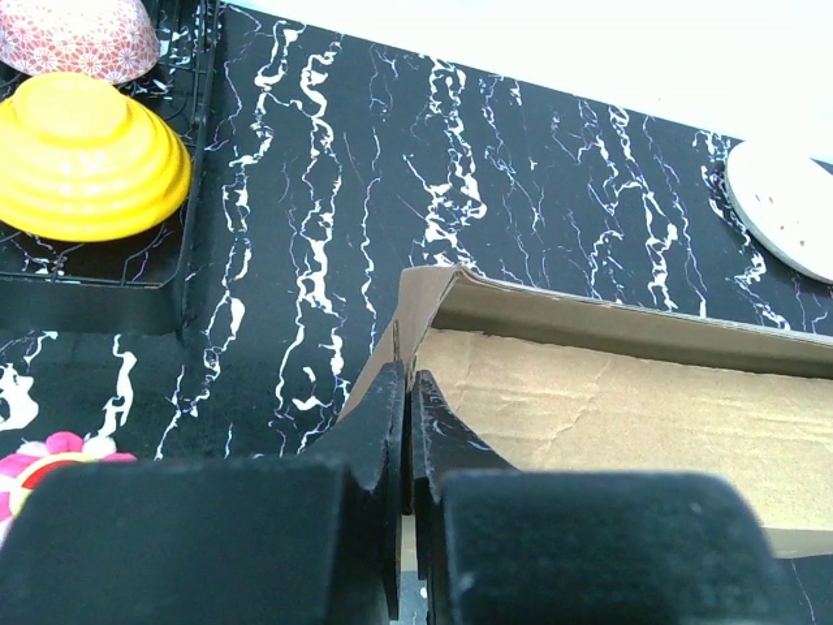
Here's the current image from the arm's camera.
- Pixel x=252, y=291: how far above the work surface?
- 0.0 inches.
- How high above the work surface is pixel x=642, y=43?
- 2.3 inches.
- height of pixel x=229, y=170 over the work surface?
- 0.0 inches.
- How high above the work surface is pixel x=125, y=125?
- 2.7 inches.
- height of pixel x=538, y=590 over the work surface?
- 11.3 inches.
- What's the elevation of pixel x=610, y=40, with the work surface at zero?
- 2.1 inches.
